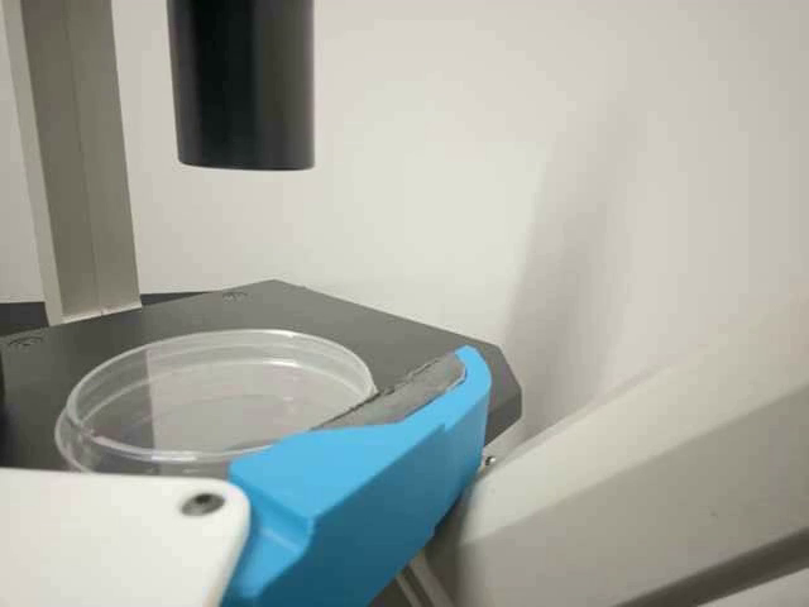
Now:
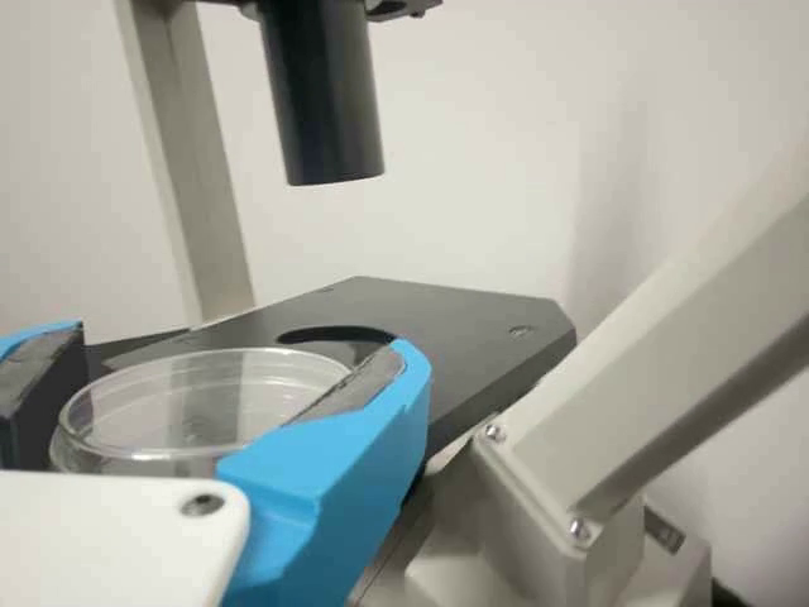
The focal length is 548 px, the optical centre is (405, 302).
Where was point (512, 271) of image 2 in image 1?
[451, 298]
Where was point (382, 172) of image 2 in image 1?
[311, 165]
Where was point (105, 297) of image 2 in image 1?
out of view
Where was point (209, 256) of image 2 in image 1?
[82, 234]
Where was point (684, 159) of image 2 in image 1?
[655, 209]
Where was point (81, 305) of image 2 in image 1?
out of view
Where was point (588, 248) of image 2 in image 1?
[537, 287]
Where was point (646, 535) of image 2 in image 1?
out of view
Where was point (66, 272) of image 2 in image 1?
out of view
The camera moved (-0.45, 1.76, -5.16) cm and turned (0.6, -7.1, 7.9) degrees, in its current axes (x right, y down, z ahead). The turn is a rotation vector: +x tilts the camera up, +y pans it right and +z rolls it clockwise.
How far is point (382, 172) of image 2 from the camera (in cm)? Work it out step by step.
Same point in image 1: (311, 165)
Lens distortion: small
Corrected for the turn = (311, 165) rotated by (-0.6, 7.1, -7.9) degrees = (363, 182)
Shift in x = 363 − 382 = -19 px
Pixels from centre = 363 − 405 = -42 px
Depth = (focal length × move right − pixels from centre × move ahead) ÷ shift = (548 × (-0.45) − (-42) × (-5.16)) ÷ (-19) = (-246.6 − 216.72) ÷ (-19) = -463.32 ÷ (-19) = 24.4 cm
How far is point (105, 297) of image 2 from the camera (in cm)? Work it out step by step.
Same point in image 1: out of view, so can't triangulate
Depth by eye ≈ 90.9 cm
